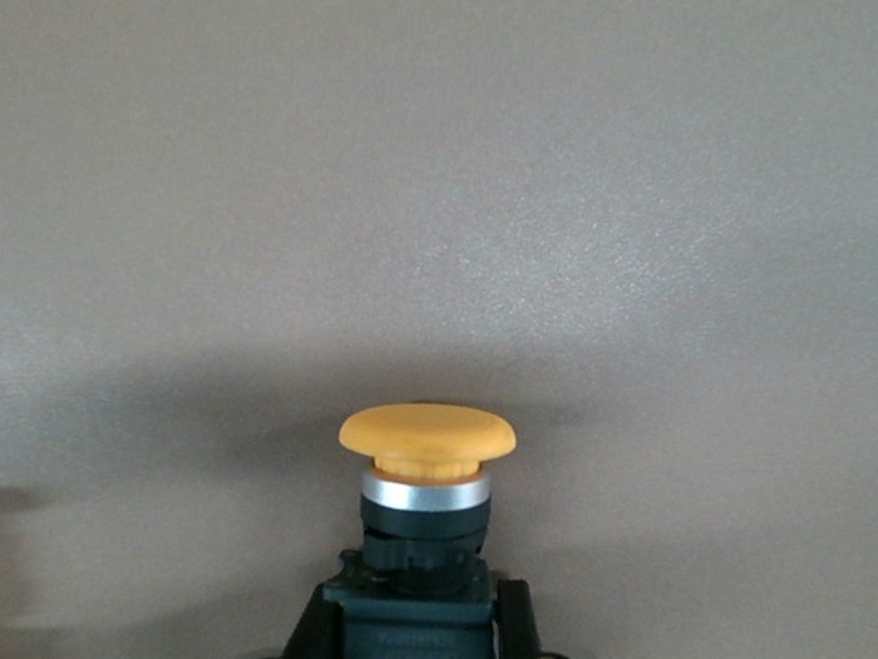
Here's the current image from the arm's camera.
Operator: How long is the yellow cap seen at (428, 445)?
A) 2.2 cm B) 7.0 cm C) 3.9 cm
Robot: C)
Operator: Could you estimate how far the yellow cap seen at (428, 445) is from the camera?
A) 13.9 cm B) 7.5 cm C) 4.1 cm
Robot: A)
